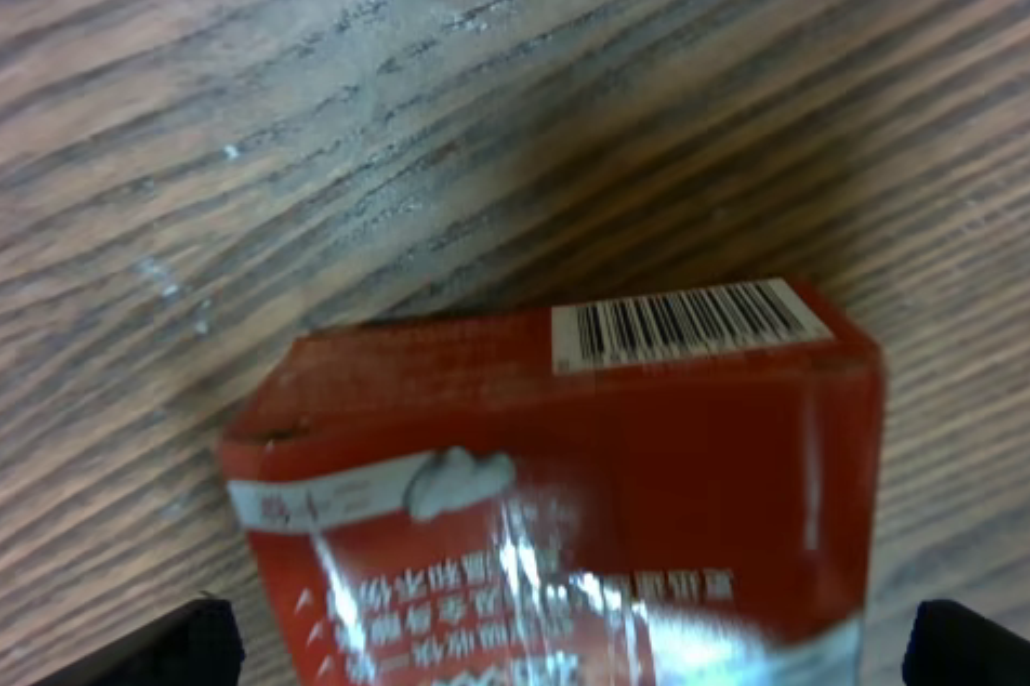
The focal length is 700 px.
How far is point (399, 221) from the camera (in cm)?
9.5
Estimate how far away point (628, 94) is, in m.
0.089
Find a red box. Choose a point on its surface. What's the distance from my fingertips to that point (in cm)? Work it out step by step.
Where the fingertips would meet: at (561, 639), depth ≈ 9.5 cm
Red box: at (552, 492), depth ≈ 7.5 cm
Ahead = object depth - fingertip depth = 7.5 - 9.5 = -2.0 cm
Right of the fingertips ≈ -0.1 cm
Down from the fingertips ≈ -2.3 cm
Total distance = √(ahead² + right² + down²) = √((-2.0)² + (-0.1)² + (-2.3)²) = 3.0 cm
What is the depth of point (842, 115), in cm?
9.0
